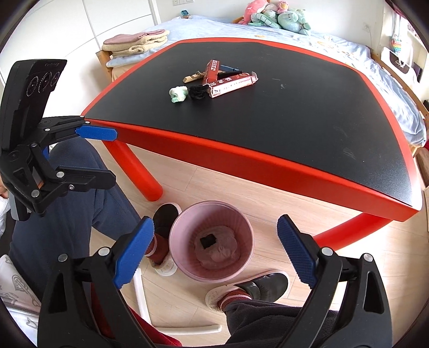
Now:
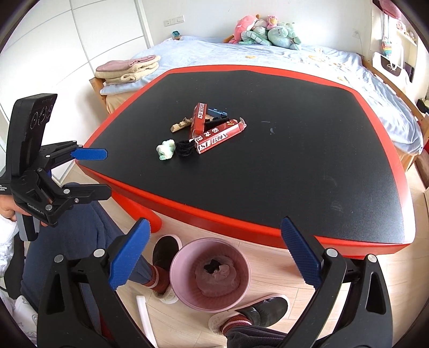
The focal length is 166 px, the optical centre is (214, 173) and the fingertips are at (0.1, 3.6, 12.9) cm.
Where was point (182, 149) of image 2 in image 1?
[196, 91]
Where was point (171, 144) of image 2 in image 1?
[184, 89]
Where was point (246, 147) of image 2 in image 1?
[258, 95]
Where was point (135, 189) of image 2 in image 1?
[145, 128]
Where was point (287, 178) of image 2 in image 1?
[299, 122]
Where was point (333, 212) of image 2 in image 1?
[345, 157]
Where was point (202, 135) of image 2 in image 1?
[216, 82]
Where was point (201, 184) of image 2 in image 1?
[214, 120]
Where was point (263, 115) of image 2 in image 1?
[274, 74]
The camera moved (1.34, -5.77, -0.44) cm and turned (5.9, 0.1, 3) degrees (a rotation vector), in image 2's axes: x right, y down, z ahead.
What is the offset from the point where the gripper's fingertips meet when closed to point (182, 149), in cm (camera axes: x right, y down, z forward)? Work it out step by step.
Match in image 1: (196, 91)
Lens distortion: too large to triangulate
Depth ≈ 22.9 cm
Right of the camera = (x − centre x) × depth ÷ focal length = (182 − 214) × 22.9 ÷ 166 = -4.4 cm
Down from the camera = (y − centre y) × depth ÷ focal length = (149 − 173) × 22.9 ÷ 166 = -3.3 cm
From the fingertips = (right, down, depth) − fingertips = (-4.4, -3.3, 22.9) − (0.1, 3.6, 12.9) = (-4.5, -6.9, 10.0) cm
Is that point where the fingertips would close? no
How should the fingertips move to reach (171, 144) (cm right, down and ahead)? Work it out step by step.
Match in image 1: (184, 89)
Lens distortion: too large to triangulate
Depth ≈ 24.2 cm
Right of the camera ≈ -6.4 cm
Down from the camera ≈ -4.4 cm
From the fingertips = (right, down, depth) − fingertips = (-6.4, -4.4, 24.2) − (0.1, 3.6, 12.9) = (-6.5, -8.0, 11.3) cm
Is that point where the fingertips would close? no
